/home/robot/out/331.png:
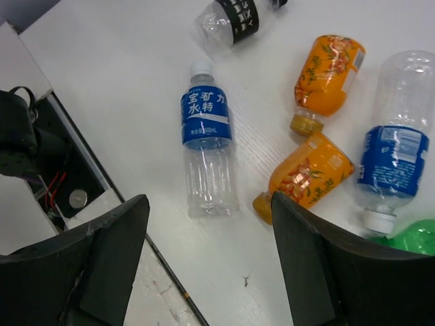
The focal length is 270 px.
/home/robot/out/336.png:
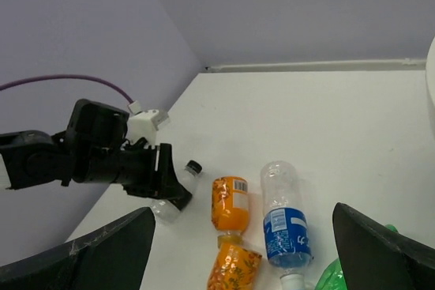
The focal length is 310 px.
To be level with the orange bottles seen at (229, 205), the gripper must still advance 19.9cm.
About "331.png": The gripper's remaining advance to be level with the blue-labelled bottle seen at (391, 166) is 9.6cm.
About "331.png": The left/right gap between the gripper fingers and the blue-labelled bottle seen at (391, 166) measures 18.7cm to the right.
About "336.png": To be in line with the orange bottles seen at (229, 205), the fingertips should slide 3.2cm to the left.
